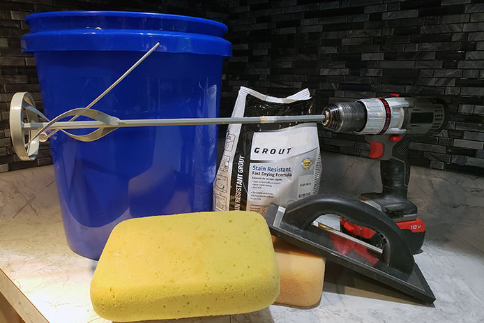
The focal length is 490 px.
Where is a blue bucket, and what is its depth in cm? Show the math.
Location: (141, 95)
Edges: (97, 258), (128, 13)
Apparent span = sqrt((128 - 97)**2 + (258 - 13)**2) = 247 px
Physical span ~ 36.3 cm
Depth = focal length * physical span / apparent span = 490 * 36.3 / 247 = 72.0 cm
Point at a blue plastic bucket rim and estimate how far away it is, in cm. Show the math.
Location: (124, 32)
Edges: (26, 34), (231, 44)
Apparent span = sqrt((231 - 26)**2 + (44 - 34)**2) = 205 px
Physical span ~ 28.1 cm
Depth = focal length * physical span / apparent span = 490 * 28.1 / 205 = 67.2 cm
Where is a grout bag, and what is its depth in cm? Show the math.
Location: (268, 155)
Edges: (241, 209), (304, 89)
Apparent span = sqrt((304 - 241)**2 + (209 - 89)**2) = 136 px
Physical span ~ 22.1 cm
Depth = focal length * physical span / apparent span = 490 * 22.1 / 136 = 79.6 cm
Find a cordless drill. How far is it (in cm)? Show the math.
Location: (390, 152)
Edges: (386, 98), (413, 252)
Apparent span = sqrt((413 - 386)**2 + (252 - 98)**2) = 156 px
Physical span ~ 25.5 cm
Depth = focal length * physical span / apparent span = 490 * 25.5 / 156 = 80.1 cm
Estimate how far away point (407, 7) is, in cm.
92.5
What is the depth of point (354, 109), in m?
0.760
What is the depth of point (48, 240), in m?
0.829
